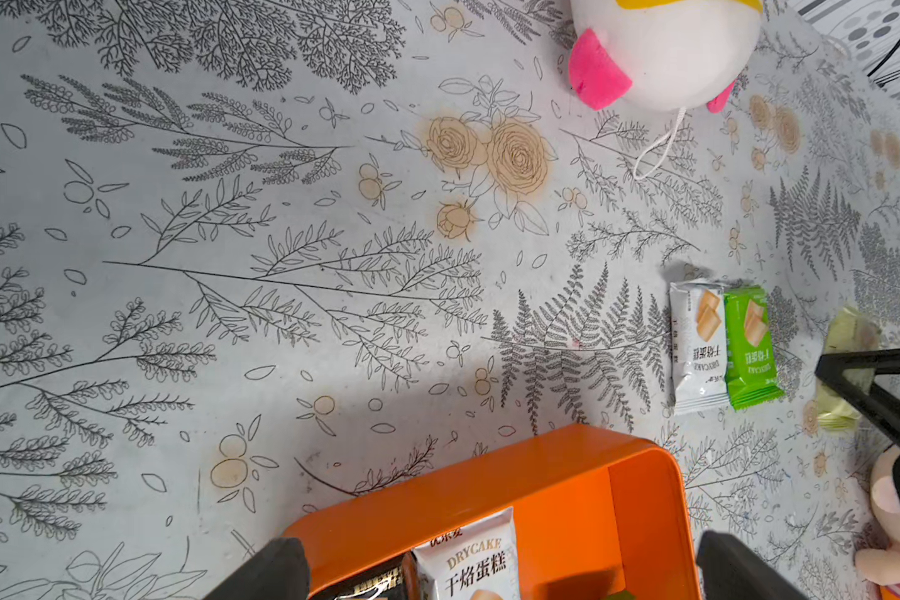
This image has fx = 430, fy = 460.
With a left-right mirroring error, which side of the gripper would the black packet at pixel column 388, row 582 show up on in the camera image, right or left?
right
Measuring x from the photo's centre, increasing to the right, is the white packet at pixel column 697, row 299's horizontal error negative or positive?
positive
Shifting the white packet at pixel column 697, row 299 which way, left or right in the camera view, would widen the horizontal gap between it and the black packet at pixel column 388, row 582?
right
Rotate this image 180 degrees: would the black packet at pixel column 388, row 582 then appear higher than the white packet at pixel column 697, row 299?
yes
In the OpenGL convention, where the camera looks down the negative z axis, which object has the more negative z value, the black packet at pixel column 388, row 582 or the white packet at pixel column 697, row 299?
the white packet
